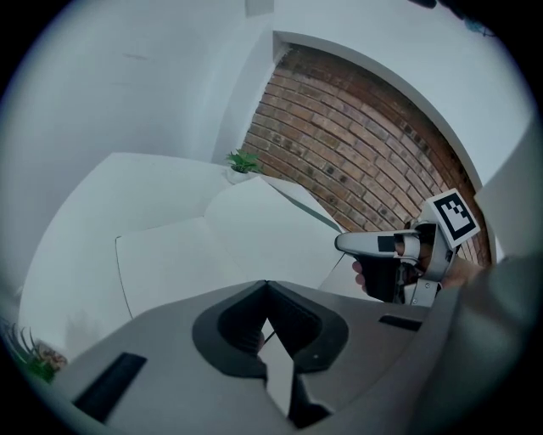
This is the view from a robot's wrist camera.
**Question:** How far from the notebook @ (x=186, y=245) is the point at (x=202, y=286)? Round it.
**Answer:** Approx. 6 cm

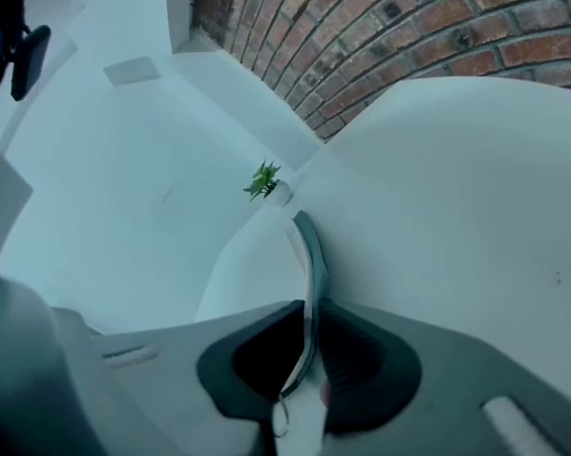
**Question:** How far from the point at (x=221, y=133) is the point at (x=245, y=180)? Round it.
**Answer:** Approx. 24 cm

